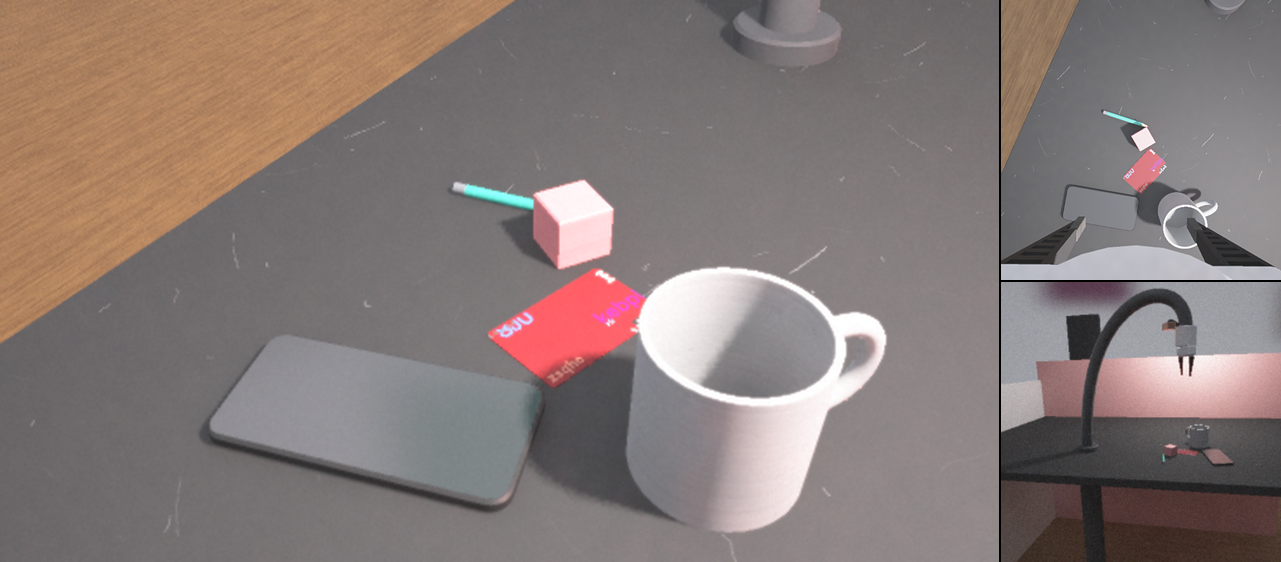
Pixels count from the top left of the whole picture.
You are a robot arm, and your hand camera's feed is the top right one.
| the mug ahead of fingertips along the gripper's axis | 301 millimeters |
| fingertip distance (the pen) | 308 millimeters |
| the mug offset from gripper (L/R) | Right by 92 millimeters |
| the phone lateral offset from jaws | Left by 75 millimeters |
| hand lateral shift for the card | Right by 17 millimeters |
| fingers to the block forward along the gripper's axis | 265 millimeters |
| TCP lateral offset to the block | Right by 11 millimeters |
| wrist-cam vertical offset from the gripper axis to the block | Up by 57 millimeters |
